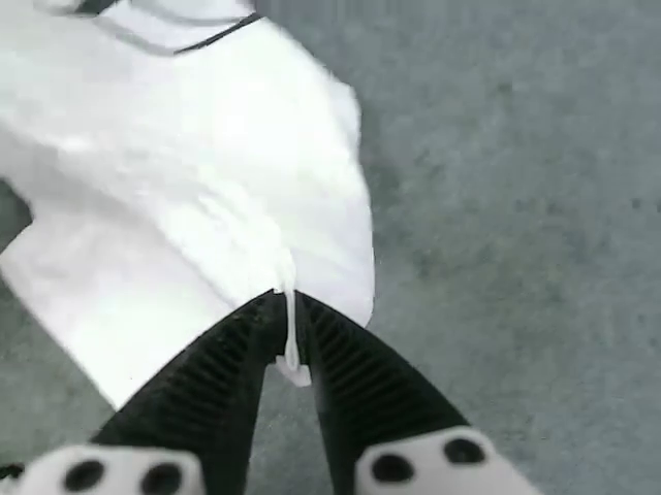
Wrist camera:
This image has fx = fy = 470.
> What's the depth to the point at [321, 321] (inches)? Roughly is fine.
Looks like 5in.
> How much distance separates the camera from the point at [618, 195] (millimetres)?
Estimated at 318mm.
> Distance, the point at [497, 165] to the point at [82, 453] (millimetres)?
That's roughly 281mm.
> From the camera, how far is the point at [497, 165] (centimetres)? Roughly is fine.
Maybe 30cm.
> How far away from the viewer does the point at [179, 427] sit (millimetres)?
84mm.
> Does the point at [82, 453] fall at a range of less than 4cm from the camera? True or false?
false
